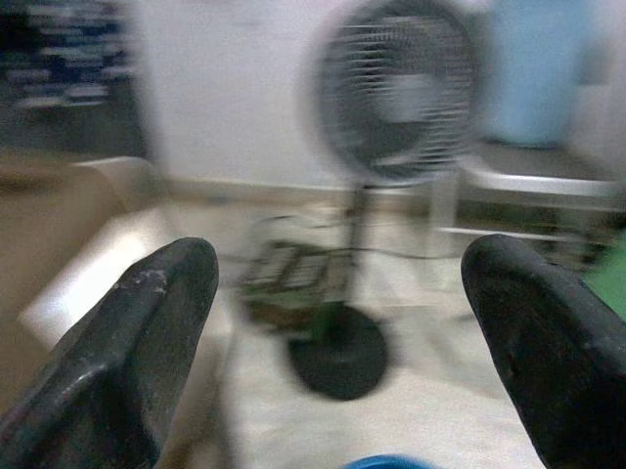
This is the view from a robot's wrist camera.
Prompt: Guess how far the spot at (x=271, y=279) is from the lens.
a) 63.2 cm b) 41.6 cm c) 146.0 cm d) 96.1 cm
Response: d

Prompt: What is the depth value of the spot at (x=126, y=321)?
a) 6.1 cm b) 3.7 cm c) 10.2 cm d) 2.2 cm
Response: a

Prompt: closer to camera: the spot at (x=538, y=411) or the spot at (x=474, y=52)?
a) the spot at (x=538, y=411) b) the spot at (x=474, y=52)
Response: a

Prompt: Looking at this photo, what's the depth of the spot at (x=102, y=18)?
a) 89.5 cm b) 61.6 cm
Response: a

Prompt: How far away does the spot at (x=422, y=119) sit from the point where this was shot?
a) 92.4 cm b) 55.4 cm
Response: b

